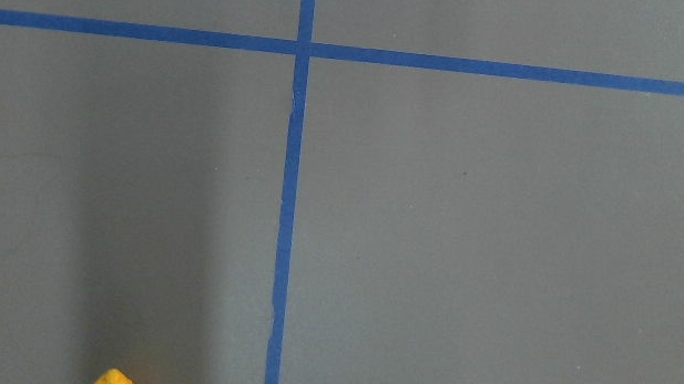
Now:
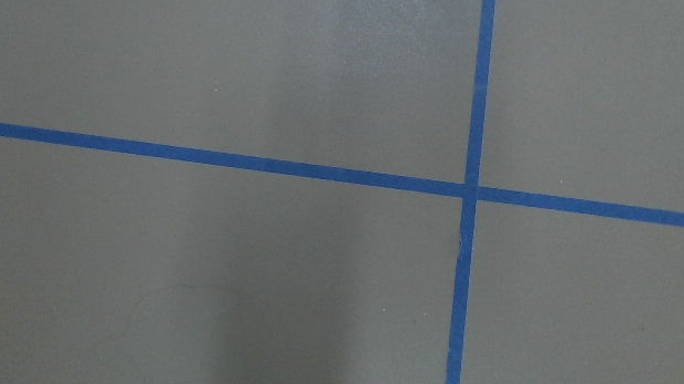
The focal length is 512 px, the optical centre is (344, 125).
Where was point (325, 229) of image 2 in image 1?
[151, 92]
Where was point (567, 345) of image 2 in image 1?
[394, 192]
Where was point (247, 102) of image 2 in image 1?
out of view
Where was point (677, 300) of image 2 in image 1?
[498, 146]
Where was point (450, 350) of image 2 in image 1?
[283, 202]
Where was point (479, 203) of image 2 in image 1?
[311, 59]
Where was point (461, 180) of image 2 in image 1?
[294, 38]
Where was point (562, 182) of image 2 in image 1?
[395, 37]
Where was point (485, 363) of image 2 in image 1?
[316, 212]
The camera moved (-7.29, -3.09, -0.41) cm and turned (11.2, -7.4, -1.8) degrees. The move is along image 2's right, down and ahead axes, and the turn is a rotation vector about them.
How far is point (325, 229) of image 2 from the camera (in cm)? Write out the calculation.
In image 1: (151, 92)
Lens distortion: small
Without the rotation = (151, 92) rotated by (-11.2, 7.4, 1.8) degrees = (222, 187)
Shift in x = 222 - 325 = -103 px
Pixels from centre = 222 - 344 = -122 px
Depth = (focal length × move right - pixels from centre × move ahead) / shift = (512 × (-7.29) - (-122) × (-0.41)) / (-103) = (-3732.48 - 50.02) / (-103) = -3782.5 / (-103) = 36.7 cm
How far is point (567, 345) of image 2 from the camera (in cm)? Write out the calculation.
In image 1: (394, 192)
Lens distortion: small
Without the rotation = (394, 192) rotated by (-11.2, 7.4, 1.8) degrees = (462, 303)
Shift in x = 462 - 567 = -105 px
Pixels from centre = 462 - 344 = 118 px
Depth = (focal length × move right - pixels from centre × move ahead) / shift = (512 × (-7.29) - 118 × (-0.41)) / (-105) = (-3732.48 - (-48.38)) / (-105) = -3684.1 / (-105) = 35.1 cm
